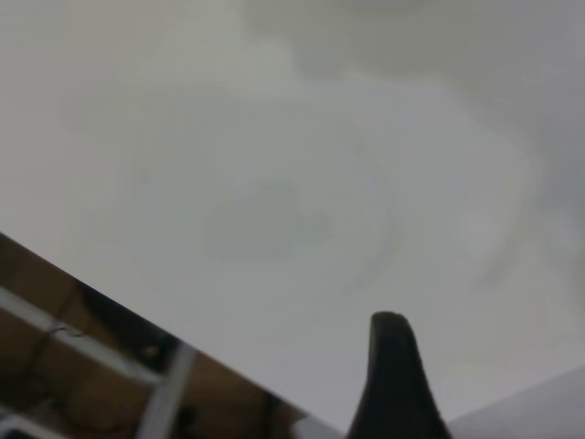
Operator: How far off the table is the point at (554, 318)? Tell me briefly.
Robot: Its height is 0.0 centimetres.
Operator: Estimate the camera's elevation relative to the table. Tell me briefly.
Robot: The camera is at 29.1 centimetres.
